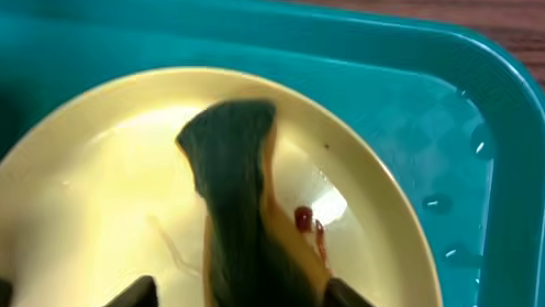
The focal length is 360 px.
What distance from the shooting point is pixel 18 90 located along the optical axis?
16.8 cm

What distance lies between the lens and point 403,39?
15.3cm

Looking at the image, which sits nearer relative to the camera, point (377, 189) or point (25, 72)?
point (377, 189)

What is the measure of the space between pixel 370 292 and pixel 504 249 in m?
0.052

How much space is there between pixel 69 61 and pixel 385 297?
0.590 feet

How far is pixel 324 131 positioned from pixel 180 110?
64 mm

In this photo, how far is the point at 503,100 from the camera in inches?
5.87

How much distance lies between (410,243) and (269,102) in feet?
0.256

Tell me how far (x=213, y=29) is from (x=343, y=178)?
0.293 feet

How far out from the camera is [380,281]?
5.66 inches

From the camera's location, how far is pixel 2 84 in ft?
0.554

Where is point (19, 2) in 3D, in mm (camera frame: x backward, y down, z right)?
(-171, -77, -129)

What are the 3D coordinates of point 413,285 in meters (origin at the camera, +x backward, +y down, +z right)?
(-0.140, 0.051, 0.054)

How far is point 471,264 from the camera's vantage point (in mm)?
145

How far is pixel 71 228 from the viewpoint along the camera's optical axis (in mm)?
150

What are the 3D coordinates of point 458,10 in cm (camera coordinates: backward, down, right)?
(-17.0, -6.4, 8.3)

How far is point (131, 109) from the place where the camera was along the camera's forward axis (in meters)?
0.156

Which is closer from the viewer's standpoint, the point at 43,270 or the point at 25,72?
the point at 43,270

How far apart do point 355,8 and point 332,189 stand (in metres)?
0.086

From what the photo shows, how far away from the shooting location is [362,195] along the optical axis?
150 mm
